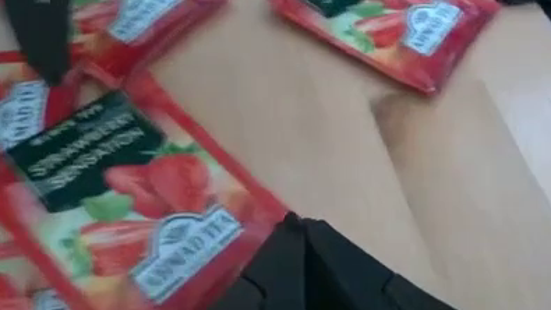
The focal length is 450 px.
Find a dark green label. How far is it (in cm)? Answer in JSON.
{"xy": [106, 136], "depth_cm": 14.3}
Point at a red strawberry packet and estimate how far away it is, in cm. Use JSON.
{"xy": [385, 10], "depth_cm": 17.9}
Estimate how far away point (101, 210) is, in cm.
12.9
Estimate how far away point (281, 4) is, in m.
0.18
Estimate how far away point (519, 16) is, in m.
0.19
